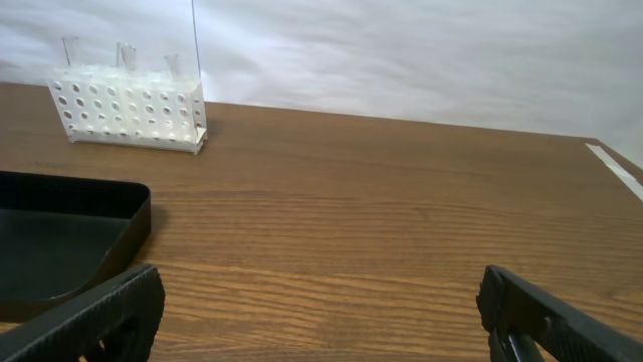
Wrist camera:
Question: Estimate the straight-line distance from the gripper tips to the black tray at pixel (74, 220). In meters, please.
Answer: 0.341

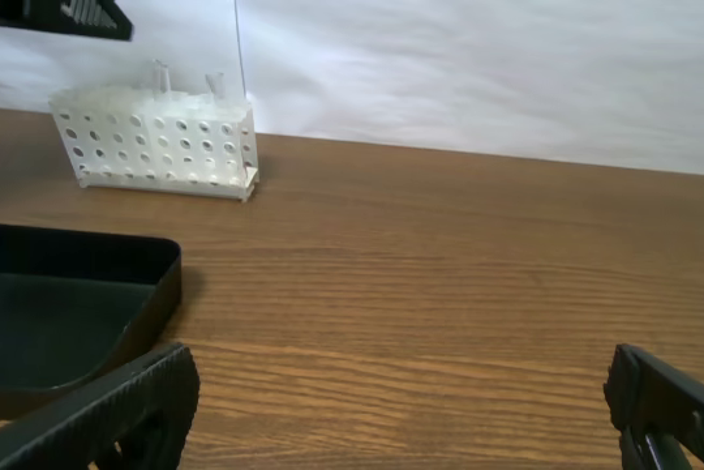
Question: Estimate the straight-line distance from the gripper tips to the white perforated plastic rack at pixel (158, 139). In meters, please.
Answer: 0.426

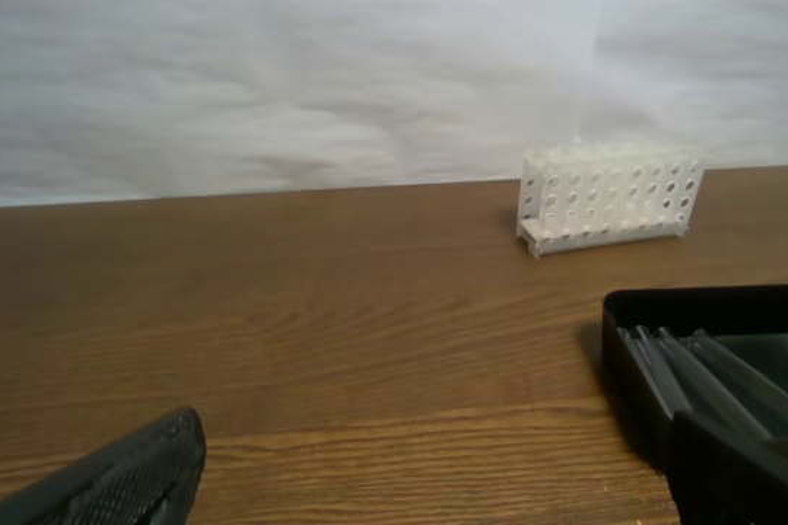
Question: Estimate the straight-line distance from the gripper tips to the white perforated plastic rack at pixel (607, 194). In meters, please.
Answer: 0.419

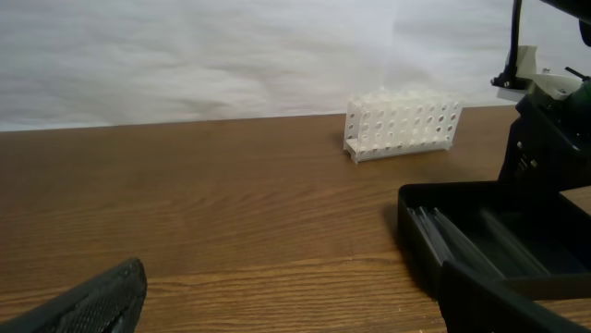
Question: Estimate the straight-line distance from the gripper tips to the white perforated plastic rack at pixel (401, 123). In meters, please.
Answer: 0.419

